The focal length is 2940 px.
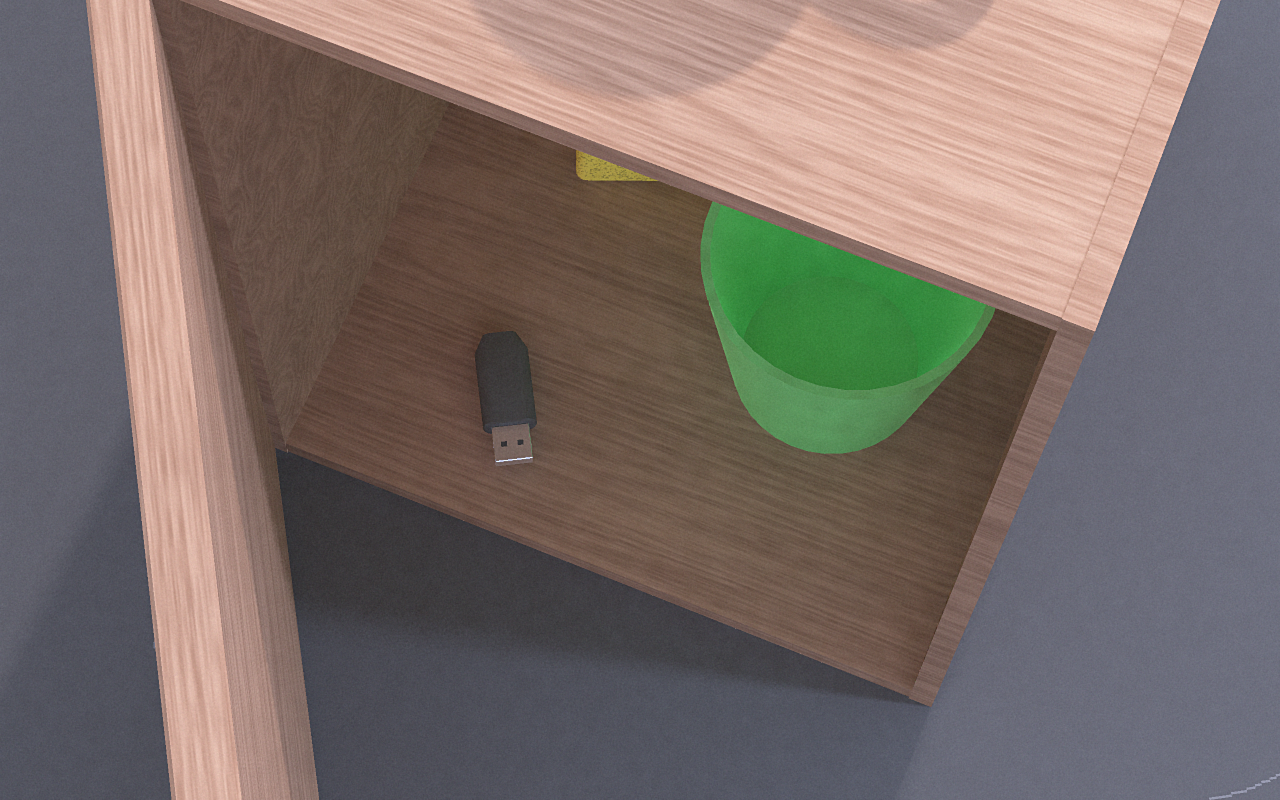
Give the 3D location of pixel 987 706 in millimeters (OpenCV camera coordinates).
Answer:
(109, 97, 925)

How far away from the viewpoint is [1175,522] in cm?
94.8

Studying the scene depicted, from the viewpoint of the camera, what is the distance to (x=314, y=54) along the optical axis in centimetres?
80.5

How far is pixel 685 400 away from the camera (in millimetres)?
952

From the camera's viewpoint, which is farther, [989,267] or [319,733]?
[319,733]

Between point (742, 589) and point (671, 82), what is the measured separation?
305 mm

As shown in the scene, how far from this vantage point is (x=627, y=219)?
3.197 ft

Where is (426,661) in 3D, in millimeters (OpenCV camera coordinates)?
(-67, 83, 926)

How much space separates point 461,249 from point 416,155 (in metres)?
0.04

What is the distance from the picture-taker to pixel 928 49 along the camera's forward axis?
65.9 centimetres

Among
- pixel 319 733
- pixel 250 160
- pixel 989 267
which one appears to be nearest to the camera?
pixel 989 267

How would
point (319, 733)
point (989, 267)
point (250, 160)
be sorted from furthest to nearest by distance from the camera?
point (319, 733) → point (250, 160) → point (989, 267)

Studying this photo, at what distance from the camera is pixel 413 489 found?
0.94m

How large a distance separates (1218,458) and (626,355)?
196mm

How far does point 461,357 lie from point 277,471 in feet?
0.23

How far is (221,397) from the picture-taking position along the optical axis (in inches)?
28.12

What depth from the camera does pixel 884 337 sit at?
95.7 centimetres

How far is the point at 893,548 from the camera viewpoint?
935 mm

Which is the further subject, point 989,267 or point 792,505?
point 792,505

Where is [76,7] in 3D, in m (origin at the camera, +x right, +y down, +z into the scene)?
(-0.193, -0.135, 1.007)

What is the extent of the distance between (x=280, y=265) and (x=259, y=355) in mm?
33

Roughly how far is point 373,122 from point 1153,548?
11.19 inches

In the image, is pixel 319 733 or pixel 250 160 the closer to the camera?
pixel 250 160
